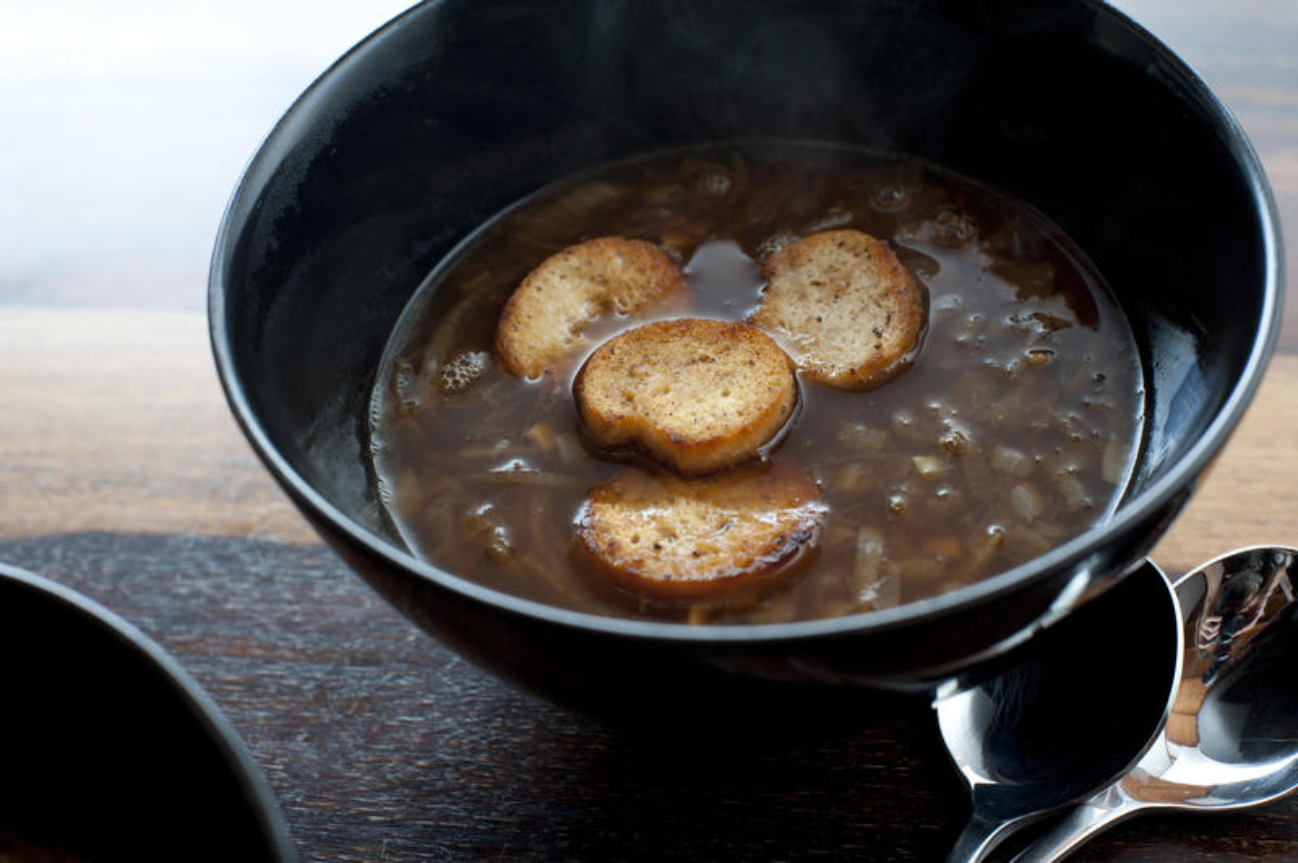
The distance from the brown broth seen at <872, 456> to the spot at <223, 677> is 0.123 m.
The toasted crouton seen at <701, 528> lies at a distance from the spot at <382, 156> of about 0.100 m.
A straight line from the spot at <1177, 188> to the spot at <133, 599> would be 0.205 m long.
From the lens, the toasted crouton seen at <701, 528> is about 0.318 m away.
The brown broth sits 0.327 m from the camera.
The range from the camera to the spot at <382, 156> is 0.361 m.
The spot at <223, 677> sits 0.343 m from the camera.
The camera sees the spot at <133, 599> at a depth of 0.360 m.
